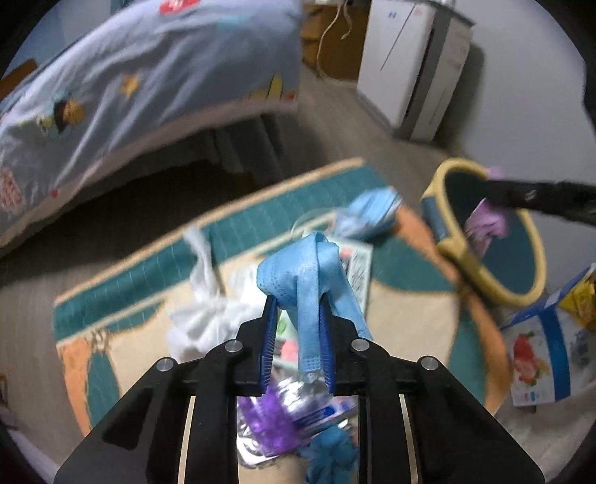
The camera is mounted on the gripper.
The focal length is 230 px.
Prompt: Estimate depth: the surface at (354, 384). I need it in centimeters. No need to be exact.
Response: 7

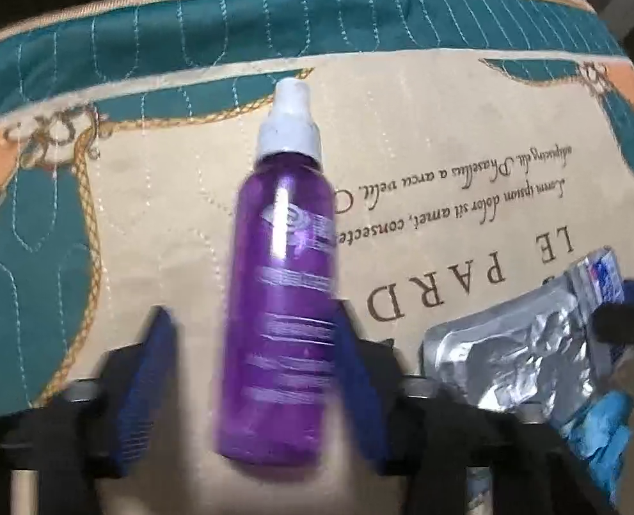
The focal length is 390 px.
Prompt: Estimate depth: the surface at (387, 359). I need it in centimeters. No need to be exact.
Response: 10

